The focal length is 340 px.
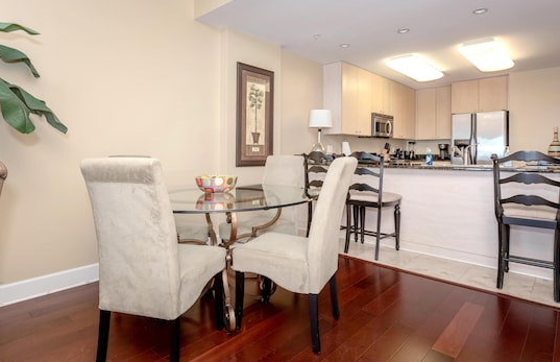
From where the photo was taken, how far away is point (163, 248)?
1428 mm

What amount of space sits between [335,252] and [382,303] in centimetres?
67

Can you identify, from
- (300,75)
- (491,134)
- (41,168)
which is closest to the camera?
(41,168)

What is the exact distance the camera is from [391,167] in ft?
12.1

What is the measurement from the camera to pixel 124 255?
4.86ft

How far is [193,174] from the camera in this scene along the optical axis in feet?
11.2

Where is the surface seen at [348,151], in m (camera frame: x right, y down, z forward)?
(1.07, -0.46, 5.35)

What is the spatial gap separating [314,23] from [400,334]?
9.73 ft

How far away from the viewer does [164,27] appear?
10.0ft

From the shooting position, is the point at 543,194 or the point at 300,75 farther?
the point at 300,75

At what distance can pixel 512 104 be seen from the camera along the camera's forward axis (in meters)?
5.83

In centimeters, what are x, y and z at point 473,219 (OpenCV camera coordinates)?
(180, 36, 327)

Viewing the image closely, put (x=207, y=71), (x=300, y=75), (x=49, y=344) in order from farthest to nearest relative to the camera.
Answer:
(x=300, y=75)
(x=207, y=71)
(x=49, y=344)

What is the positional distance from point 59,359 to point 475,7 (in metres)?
4.13

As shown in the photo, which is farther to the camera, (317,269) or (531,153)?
(531,153)

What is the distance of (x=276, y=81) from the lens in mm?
4148

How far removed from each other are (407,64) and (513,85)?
2.18 meters

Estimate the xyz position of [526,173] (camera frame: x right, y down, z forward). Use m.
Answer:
(1.77, -0.05, 2.55)

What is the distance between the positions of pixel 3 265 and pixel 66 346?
928mm

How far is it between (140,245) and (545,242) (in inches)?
126

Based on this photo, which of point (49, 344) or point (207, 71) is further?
point (207, 71)

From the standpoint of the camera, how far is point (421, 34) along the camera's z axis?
3903mm

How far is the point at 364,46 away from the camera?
14.1 feet
